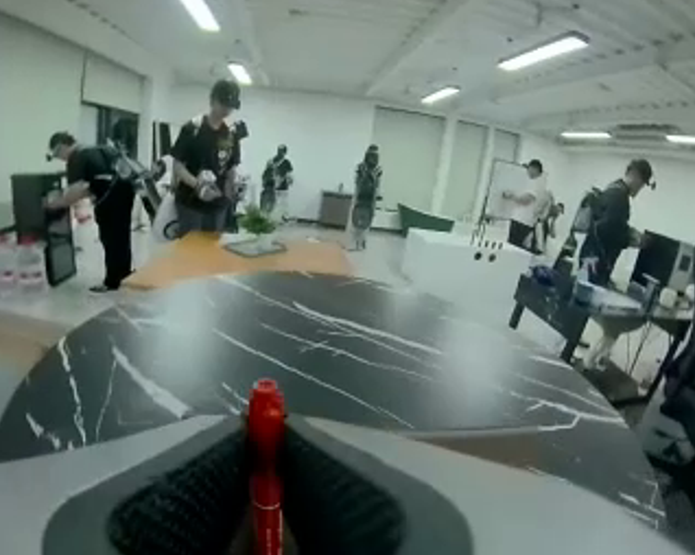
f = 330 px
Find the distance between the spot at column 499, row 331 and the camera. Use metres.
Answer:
0.67 m
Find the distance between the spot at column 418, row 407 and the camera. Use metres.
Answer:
0.42 m
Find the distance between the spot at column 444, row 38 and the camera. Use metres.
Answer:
3.54 m
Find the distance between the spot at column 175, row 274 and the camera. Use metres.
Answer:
1.35 m
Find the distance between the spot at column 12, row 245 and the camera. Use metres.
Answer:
2.06 m
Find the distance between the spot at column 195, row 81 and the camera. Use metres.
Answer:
4.99 m
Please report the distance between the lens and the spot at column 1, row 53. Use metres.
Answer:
1.68 m
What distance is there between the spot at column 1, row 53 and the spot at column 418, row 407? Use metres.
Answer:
4.34 m
